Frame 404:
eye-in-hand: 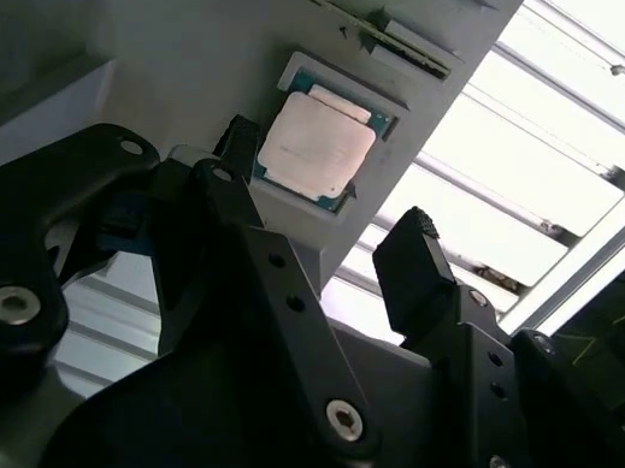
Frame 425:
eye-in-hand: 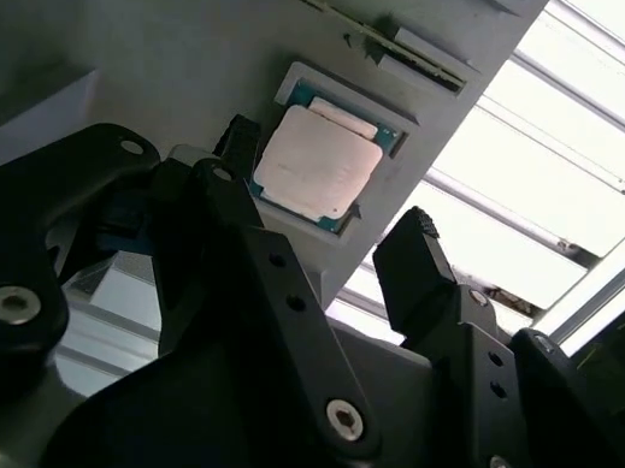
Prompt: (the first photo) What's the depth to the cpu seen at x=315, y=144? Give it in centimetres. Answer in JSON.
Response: {"value_cm": 20.9}

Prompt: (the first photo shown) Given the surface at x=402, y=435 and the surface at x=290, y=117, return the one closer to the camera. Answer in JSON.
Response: {"value": "surface at x=402, y=435"}

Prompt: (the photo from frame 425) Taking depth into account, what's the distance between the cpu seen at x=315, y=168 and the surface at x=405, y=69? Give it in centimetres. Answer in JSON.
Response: {"value_cm": 5.3}

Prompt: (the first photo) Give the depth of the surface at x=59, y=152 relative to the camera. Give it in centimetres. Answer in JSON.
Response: {"value_cm": 9.3}

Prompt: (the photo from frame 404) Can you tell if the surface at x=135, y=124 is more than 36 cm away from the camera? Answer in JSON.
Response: {"value": false}

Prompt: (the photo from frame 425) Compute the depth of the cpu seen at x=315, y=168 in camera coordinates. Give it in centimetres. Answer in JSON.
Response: {"value_cm": 19.4}

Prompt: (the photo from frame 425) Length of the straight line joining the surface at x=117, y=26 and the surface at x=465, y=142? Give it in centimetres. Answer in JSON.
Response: {"value_cm": 15.2}

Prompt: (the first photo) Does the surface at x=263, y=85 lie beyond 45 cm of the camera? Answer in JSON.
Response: {"value": false}

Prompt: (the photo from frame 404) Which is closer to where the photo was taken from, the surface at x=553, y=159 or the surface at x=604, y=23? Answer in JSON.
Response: {"value": "surface at x=604, y=23"}

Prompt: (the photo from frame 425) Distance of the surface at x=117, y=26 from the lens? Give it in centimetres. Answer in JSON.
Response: {"value_cm": 17.7}

